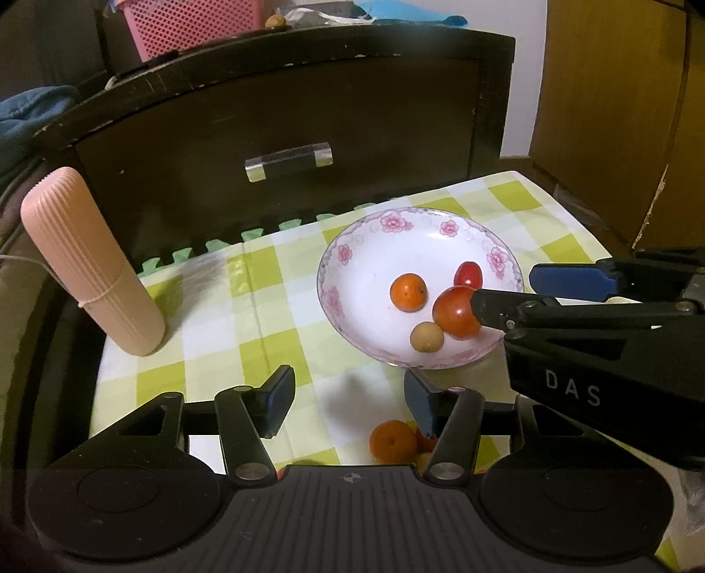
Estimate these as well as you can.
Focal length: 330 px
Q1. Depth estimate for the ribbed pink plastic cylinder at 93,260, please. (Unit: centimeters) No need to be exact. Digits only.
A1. 18

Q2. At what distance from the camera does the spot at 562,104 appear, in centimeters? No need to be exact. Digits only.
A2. 62

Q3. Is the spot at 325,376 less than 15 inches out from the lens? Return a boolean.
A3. True

